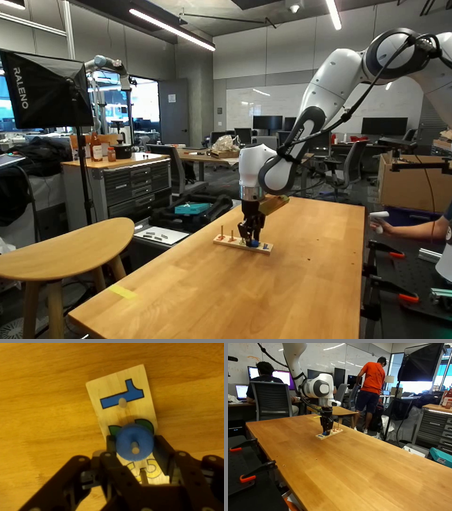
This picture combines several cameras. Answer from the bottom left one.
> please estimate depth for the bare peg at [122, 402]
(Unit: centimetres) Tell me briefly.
The depth is 16.4 cm.
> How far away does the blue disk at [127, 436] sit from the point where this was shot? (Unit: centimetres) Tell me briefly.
The depth is 15.7 cm.
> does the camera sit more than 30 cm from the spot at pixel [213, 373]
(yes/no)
no
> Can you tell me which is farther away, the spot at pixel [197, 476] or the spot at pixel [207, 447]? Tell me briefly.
That's the spot at pixel [207, 447].
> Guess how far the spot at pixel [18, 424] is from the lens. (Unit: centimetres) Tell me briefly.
That's 18.2 cm.
